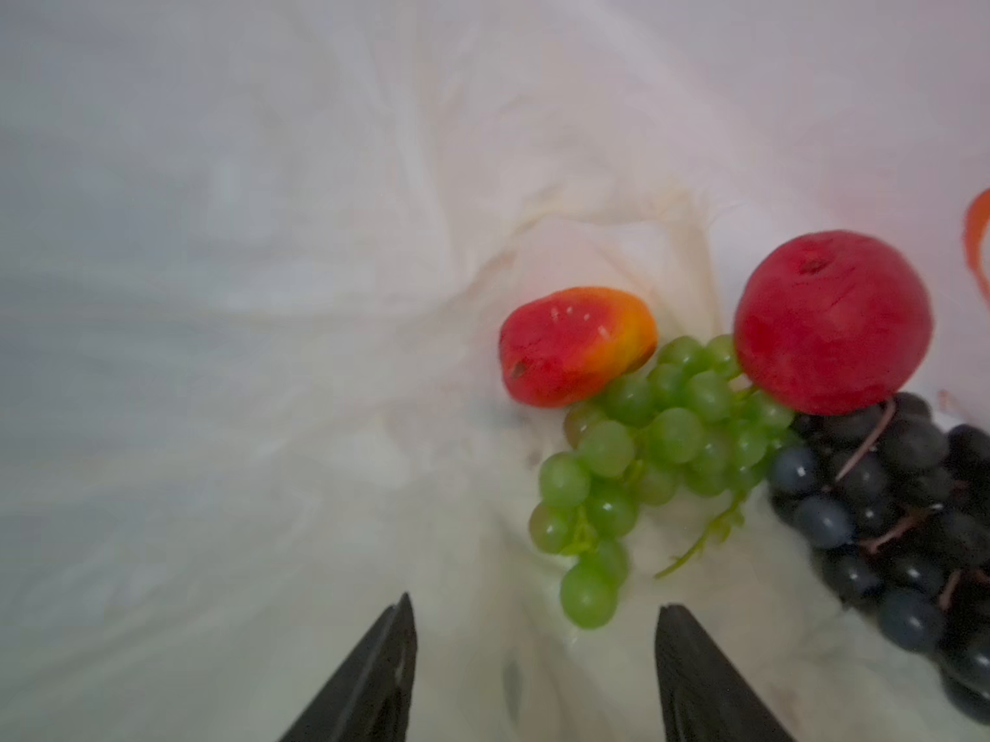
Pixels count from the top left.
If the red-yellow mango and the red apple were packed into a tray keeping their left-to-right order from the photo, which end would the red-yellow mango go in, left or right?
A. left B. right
A.
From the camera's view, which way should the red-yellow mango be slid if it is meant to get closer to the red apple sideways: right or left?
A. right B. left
A.
